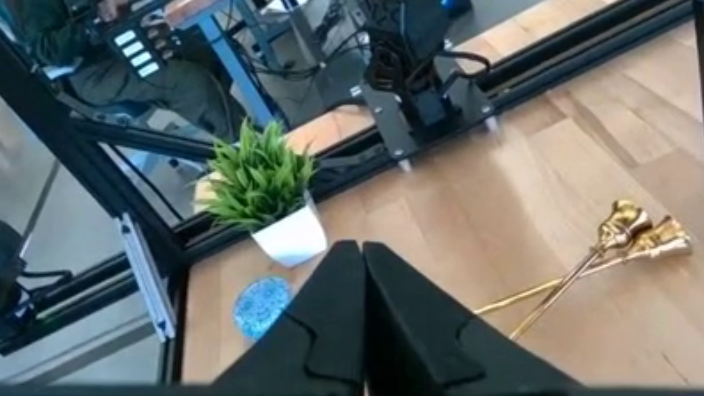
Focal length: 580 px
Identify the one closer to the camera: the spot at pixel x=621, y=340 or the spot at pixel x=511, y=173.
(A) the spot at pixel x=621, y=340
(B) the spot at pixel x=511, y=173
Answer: (A)
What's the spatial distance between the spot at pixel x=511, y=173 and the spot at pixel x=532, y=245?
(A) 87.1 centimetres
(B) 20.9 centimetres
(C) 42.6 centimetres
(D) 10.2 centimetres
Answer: (D)
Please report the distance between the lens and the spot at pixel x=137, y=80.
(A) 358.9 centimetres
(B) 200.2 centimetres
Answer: (B)
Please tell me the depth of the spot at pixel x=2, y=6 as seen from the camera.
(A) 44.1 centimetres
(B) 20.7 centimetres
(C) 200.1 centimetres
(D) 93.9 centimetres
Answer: (C)
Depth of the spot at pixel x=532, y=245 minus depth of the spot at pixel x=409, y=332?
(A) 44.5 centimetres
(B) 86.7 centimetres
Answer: (A)
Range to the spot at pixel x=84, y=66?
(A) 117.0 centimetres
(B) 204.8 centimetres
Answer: (B)
